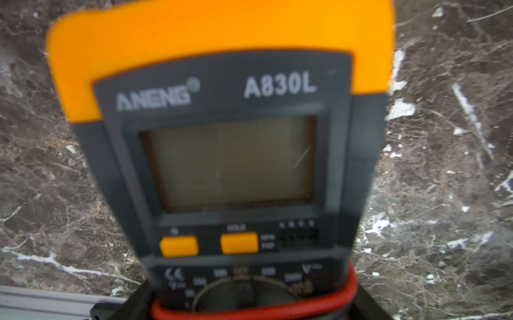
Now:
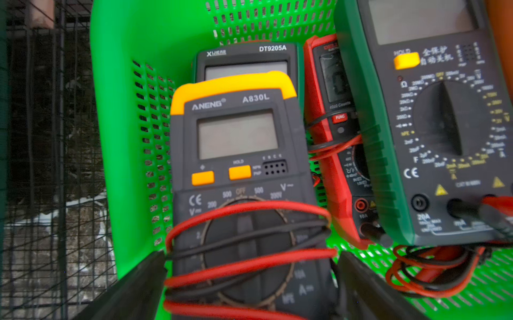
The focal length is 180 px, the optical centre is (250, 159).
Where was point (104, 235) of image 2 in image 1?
out of view
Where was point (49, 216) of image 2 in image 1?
out of view
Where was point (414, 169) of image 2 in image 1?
out of view
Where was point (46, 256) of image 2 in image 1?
out of view
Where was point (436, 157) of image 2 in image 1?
out of view
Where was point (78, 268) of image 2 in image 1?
out of view
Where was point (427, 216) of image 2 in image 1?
out of view
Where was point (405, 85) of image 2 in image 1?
out of view
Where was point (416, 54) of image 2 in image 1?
out of view
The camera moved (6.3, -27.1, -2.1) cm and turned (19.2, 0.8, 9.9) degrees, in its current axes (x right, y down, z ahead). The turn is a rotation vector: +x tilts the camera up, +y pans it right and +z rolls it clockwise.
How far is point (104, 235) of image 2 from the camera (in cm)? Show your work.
In image 1: out of view, so can't triangulate
Depth by eye ≈ 20.4 cm
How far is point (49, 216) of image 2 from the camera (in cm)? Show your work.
In image 1: out of view, so can't triangulate
Depth by eye ≈ 20.6 cm
